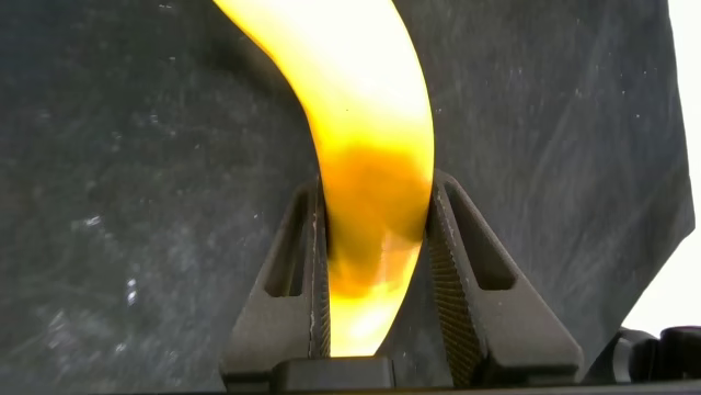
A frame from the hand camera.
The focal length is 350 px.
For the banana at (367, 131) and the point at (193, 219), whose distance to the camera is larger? The point at (193, 219).
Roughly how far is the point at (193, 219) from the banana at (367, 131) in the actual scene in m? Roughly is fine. 0.11 m.
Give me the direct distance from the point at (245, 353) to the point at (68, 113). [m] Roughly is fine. 0.14 m.
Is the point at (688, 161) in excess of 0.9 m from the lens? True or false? False.
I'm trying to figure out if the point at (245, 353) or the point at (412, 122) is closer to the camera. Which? The point at (245, 353).
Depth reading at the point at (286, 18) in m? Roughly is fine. 0.09 m.
